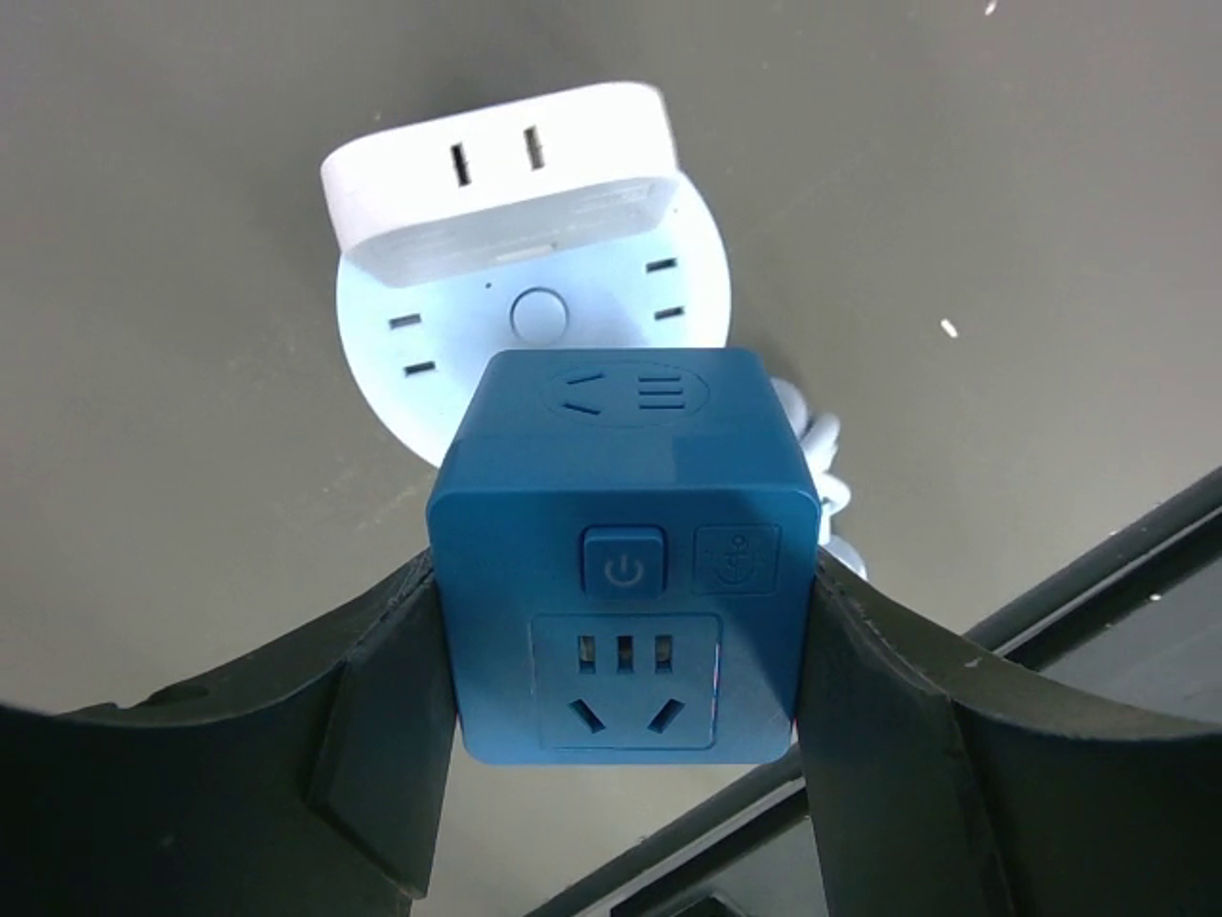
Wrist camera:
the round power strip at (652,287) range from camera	19.2 cm.
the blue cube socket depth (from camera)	10.9 cm.
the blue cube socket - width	5.8 cm.
